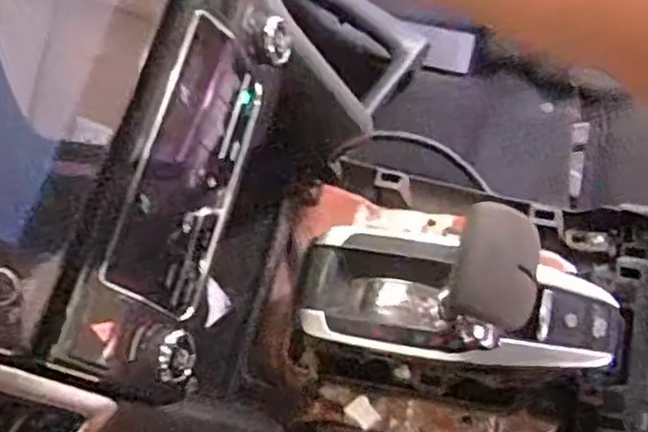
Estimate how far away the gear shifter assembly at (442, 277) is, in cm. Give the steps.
Endpoints: (297, 287), (625, 319)
Real size ≈ 22.0 cm
Apparent size = √((625 − 297)² + (319 − 287)²) = 330 px
Focal length ≈ 690 px
Distance from the camera = focal length × real size / apparent size = 690 × 22.0 / 330 = 46.0 cm
